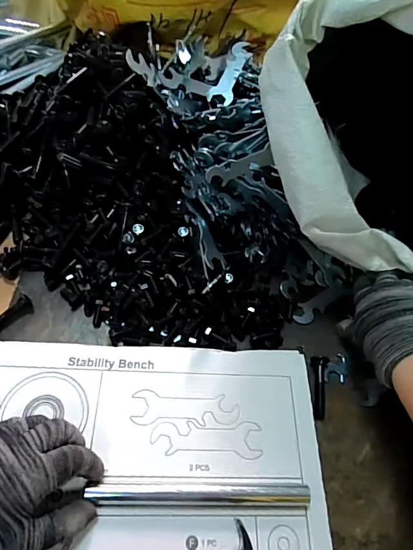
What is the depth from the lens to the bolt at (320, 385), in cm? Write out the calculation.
Opposite edges: (319, 356), (319, 421)
Actual size across the view ≈ 6.4 cm
Size in pixels = 421 - 356 = 65 px
Focal length ≈ 390 px
Distance from the camera = focal length · actual size / size in pixels = 390 · 6.4 / 65 = 38.4 cm
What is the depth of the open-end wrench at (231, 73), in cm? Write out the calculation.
Opposite edges: (240, 42), (210, 101)
Actual size across the view ≈ 7.7 cm
Size in pixels = √((240 - 210)² + (101 - 42)²) = 66 px
Distance from the camera = focal length · actual size / size in pixels = 390 · 7.7 / 66 = 45.5 cm
